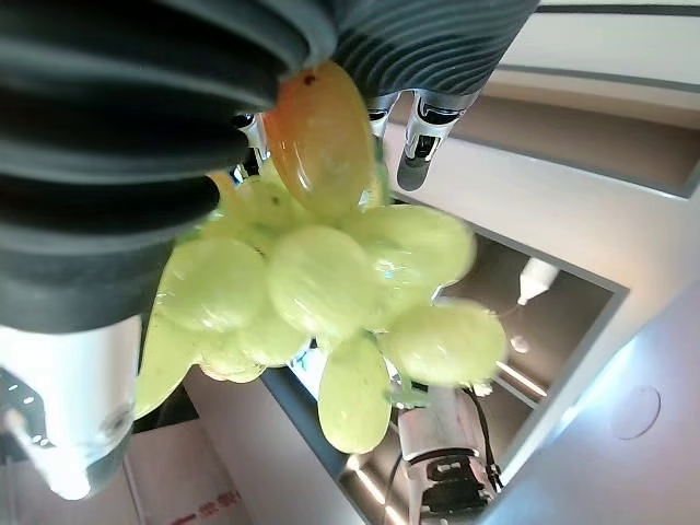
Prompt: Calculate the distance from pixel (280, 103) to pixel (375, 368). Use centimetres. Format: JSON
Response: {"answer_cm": 9.2}

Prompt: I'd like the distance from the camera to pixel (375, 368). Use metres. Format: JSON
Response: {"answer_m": 0.127}

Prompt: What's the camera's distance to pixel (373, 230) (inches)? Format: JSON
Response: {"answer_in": 4.2}

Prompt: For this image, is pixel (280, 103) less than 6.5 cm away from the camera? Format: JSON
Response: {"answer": false}

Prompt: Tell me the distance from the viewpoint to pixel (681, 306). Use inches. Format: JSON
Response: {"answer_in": 6.2}

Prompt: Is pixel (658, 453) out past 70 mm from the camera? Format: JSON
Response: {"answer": true}

